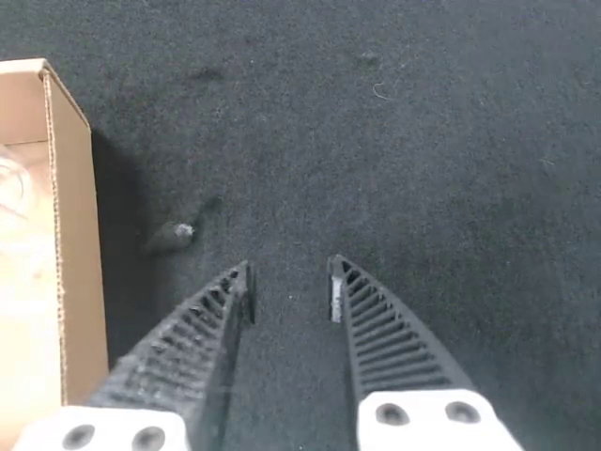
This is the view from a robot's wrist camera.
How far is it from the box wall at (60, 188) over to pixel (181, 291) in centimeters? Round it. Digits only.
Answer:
7
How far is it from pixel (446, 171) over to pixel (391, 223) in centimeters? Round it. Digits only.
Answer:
4
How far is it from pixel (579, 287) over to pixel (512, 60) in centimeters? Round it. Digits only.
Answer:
13
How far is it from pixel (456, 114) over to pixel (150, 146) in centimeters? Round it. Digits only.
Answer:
16
